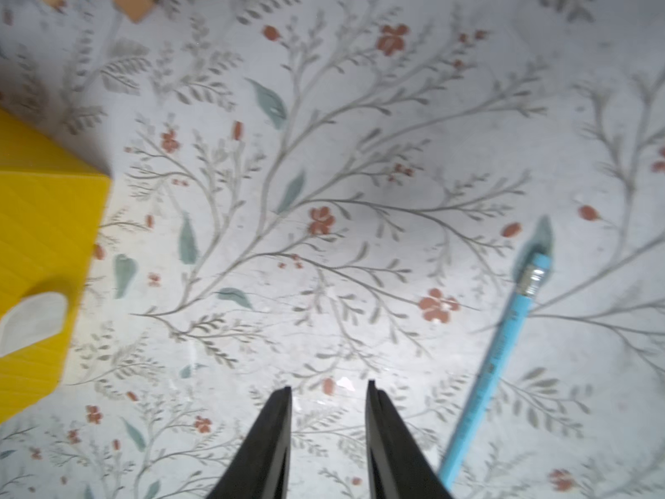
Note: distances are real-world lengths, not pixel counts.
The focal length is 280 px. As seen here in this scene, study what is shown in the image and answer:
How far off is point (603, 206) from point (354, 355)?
13.8 centimetres

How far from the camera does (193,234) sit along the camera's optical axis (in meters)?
0.179

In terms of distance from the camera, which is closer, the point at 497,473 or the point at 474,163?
the point at 474,163

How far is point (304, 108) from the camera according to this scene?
150mm

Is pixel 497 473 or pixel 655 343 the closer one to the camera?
pixel 655 343

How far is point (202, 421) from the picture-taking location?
0.660 ft

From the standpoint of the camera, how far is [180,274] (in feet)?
0.611

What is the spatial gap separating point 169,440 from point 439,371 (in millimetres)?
203

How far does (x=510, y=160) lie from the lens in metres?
0.131

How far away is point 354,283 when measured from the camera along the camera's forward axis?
6.24 inches

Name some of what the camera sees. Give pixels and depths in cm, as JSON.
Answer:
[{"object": "yellow plastic drawer", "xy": [7, 260], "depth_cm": 15.3}, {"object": "white floral-print table cover", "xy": [333, 173], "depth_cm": 15.2}]

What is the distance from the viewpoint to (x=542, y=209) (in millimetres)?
131

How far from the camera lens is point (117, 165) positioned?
18.5 cm

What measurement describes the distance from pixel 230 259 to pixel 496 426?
175mm

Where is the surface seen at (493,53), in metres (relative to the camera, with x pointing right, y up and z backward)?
(0.073, 0.083, -0.126)

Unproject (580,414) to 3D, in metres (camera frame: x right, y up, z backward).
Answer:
(0.123, -0.076, -0.141)

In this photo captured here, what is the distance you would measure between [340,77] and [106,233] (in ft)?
0.613

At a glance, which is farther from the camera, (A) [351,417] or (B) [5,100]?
(B) [5,100]
